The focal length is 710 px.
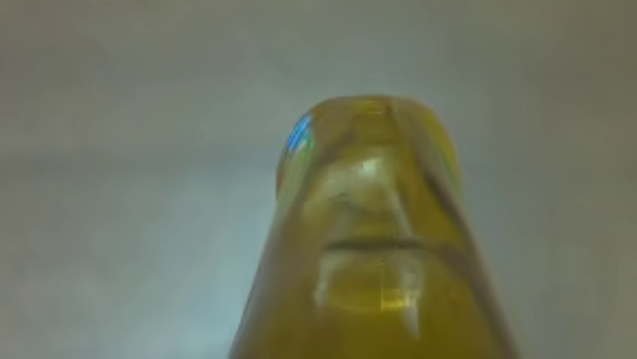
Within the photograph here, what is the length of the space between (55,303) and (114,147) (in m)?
0.079

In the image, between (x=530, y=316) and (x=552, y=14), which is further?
(x=552, y=14)

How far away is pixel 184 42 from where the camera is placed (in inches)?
14.68

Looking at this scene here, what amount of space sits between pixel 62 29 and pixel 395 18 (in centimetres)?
17.1

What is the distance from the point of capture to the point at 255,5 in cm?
37.6

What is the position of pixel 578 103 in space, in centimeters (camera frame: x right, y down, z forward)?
(13.9, -4.0, 36.6)

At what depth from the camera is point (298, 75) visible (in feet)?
1.212

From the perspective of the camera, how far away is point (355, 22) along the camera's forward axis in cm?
37.4

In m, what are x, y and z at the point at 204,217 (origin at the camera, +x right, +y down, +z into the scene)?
(-0.055, 0.019, 0.358)

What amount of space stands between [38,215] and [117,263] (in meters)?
0.045

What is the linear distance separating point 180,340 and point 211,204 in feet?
0.218

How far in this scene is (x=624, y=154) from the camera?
361 mm

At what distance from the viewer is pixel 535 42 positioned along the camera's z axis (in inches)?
14.64

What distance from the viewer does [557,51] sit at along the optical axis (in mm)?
371

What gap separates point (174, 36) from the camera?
0.373 m

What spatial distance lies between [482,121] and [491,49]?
40 millimetres

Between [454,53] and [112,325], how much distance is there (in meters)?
0.218

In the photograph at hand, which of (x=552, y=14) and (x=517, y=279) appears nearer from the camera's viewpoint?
(x=517, y=279)

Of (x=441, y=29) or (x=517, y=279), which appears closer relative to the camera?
(x=517, y=279)

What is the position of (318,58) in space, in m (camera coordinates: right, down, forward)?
(0.001, -0.063, 0.371)

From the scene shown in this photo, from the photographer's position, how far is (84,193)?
1.182ft
